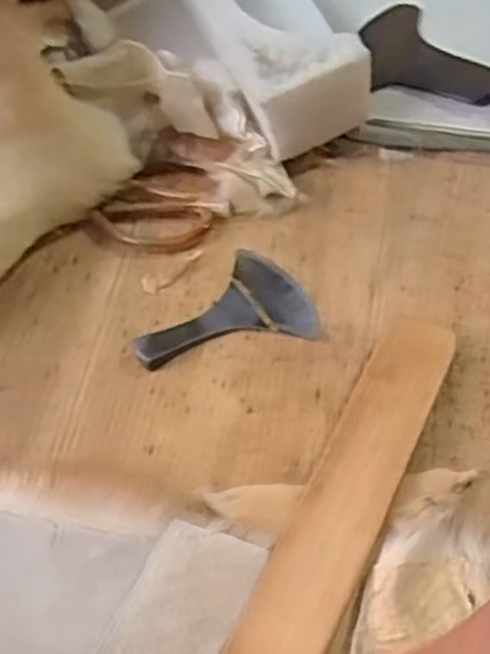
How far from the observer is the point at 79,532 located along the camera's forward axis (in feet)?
1.292

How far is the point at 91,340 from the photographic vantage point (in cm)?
51.3

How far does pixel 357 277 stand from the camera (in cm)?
51.5

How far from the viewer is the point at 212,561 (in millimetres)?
369

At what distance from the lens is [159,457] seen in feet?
1.436

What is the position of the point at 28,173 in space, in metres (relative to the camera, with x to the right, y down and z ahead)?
(-0.149, -0.101, 0.539)

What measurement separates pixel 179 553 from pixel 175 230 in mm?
274

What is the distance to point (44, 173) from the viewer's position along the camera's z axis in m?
0.547

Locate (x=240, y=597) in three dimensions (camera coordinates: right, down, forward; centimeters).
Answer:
(-0.4, 15.1, 35.5)

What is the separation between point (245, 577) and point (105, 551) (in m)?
0.084

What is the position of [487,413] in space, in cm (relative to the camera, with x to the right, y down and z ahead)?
(16.1, 5.6, 42.0)

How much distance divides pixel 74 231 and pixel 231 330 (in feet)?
0.553

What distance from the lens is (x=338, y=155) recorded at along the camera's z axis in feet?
1.961

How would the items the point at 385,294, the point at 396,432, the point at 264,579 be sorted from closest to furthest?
1. the point at 264,579
2. the point at 396,432
3. the point at 385,294

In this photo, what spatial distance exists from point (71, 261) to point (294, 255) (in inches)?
6.91

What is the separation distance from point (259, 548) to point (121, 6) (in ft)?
1.791

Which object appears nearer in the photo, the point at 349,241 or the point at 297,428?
the point at 297,428

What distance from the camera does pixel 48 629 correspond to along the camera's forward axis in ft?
1.198

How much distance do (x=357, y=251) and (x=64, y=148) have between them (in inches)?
9.06

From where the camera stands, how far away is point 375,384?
427mm

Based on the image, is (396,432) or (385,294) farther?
(385,294)

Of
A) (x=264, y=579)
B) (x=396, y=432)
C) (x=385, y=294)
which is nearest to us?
(x=264, y=579)
